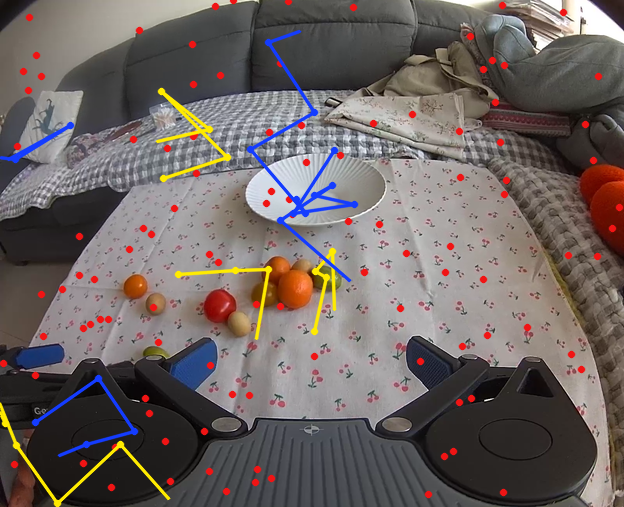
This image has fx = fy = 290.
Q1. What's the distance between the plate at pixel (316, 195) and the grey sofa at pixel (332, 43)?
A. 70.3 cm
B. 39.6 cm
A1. A. 70.3 cm

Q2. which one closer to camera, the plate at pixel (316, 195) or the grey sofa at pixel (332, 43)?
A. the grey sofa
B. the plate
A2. B. the plate

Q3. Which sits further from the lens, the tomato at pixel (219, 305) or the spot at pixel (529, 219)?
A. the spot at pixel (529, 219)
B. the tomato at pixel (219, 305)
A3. A. the spot at pixel (529, 219)

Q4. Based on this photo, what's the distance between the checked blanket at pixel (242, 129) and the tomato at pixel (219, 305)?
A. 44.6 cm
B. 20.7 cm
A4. A. 44.6 cm

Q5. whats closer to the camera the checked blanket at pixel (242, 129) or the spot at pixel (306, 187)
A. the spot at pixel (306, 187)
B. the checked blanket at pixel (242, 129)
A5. A. the spot at pixel (306, 187)

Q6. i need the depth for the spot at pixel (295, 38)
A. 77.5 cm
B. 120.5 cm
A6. A. 77.5 cm

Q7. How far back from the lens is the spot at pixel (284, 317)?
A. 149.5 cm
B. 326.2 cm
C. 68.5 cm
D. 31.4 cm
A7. D. 31.4 cm

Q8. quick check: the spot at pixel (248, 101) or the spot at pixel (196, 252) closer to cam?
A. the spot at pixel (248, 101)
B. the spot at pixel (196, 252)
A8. B. the spot at pixel (196, 252)

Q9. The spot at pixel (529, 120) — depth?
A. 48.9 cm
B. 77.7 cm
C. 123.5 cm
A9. A. 48.9 cm

